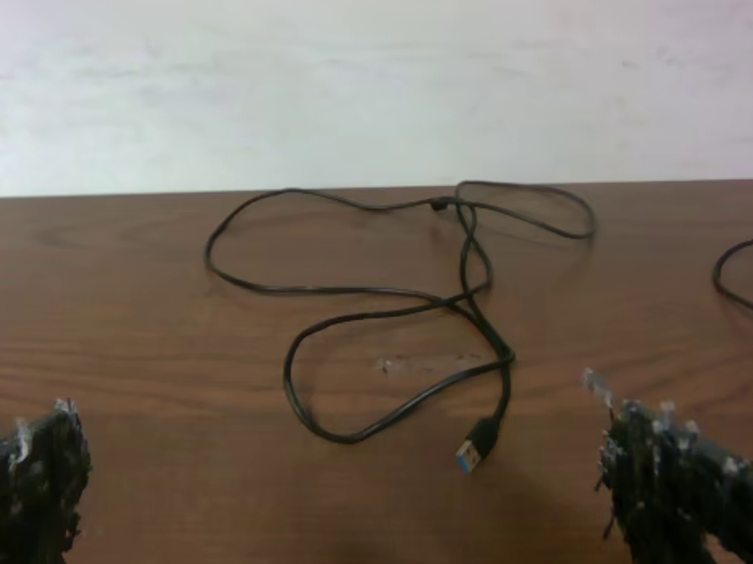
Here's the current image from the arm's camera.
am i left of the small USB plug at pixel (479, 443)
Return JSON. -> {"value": true}
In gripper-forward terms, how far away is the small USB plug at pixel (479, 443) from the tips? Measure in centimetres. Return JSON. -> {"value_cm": 15}
